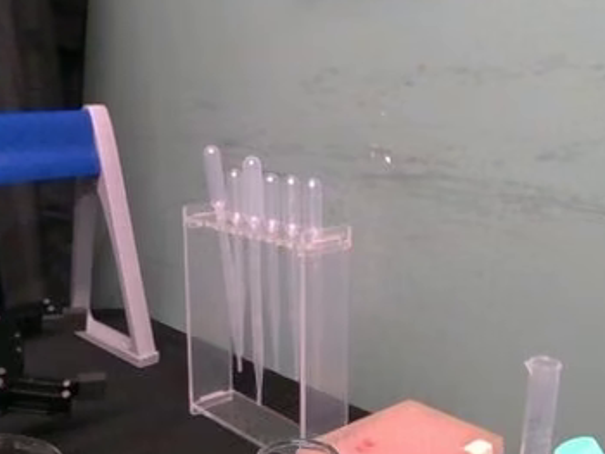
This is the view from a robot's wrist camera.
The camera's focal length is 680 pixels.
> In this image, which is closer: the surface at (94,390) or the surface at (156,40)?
surface at (94,390)
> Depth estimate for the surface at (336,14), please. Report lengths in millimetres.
932
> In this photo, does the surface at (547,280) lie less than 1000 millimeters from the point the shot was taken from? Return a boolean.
true
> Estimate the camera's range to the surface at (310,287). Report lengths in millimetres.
478
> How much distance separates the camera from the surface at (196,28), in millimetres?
1170
